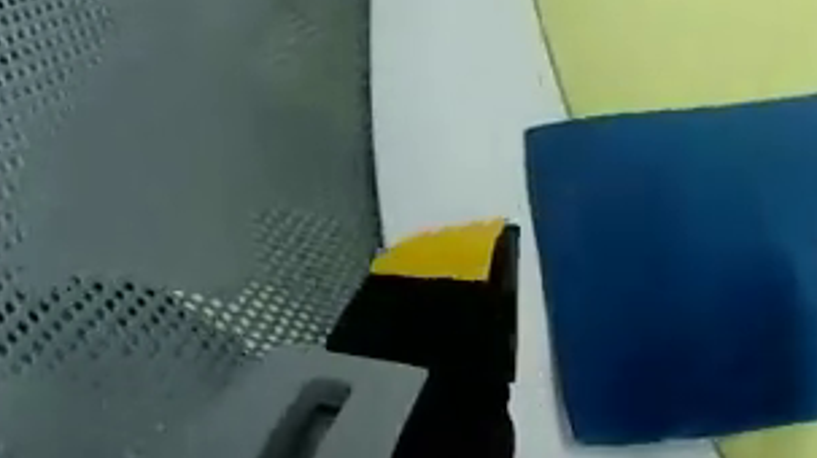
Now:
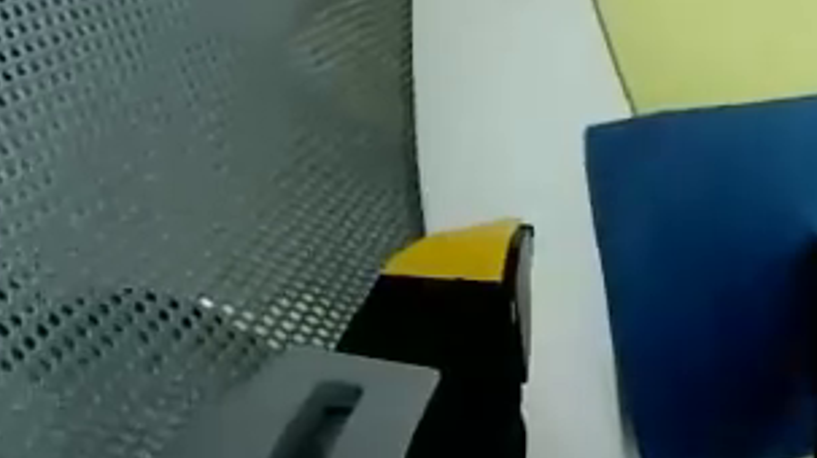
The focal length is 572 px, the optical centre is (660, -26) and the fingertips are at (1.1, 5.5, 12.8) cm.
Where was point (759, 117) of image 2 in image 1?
[688, 123]
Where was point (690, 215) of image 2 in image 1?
[622, 212]
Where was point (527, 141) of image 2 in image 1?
[472, 139]
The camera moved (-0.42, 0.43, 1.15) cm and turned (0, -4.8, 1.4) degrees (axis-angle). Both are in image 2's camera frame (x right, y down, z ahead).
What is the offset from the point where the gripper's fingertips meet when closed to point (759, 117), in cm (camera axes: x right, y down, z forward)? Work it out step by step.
Same point in image 1: (688, 123)
Lens distortion: too large to triangulate
Depth by eye: about 14.4 cm
Right of the camera = (x - centre x) * depth / focal length = (759 - 660) * 14.4 / 572 = 2.5 cm
Down from the camera = (y - centre y) * depth / focal length = (117 - (-26)) * 14.4 / 572 = 3.6 cm
Offset = (right, down, depth) - fingertips = (2.5, 3.6, 14.4) - (1.1, 5.5, 12.8) = (1.4, -1.9, 1.6) cm
Is that point where the fingertips would close? no
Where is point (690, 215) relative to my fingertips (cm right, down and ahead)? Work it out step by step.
Same point in image 1: (622, 212)
Lens distortion: too large to triangulate
Depth by eye: about 12.5 cm
Right of the camera: about 0.7 cm
Down from the camera: about 5.6 cm
Offset = (right, down, depth) - fingertips = (0.7, 5.6, 12.5) - (1.1, 5.5, 12.8) = (-0.4, 0.1, -0.3) cm
Is that point where the fingertips would close? yes
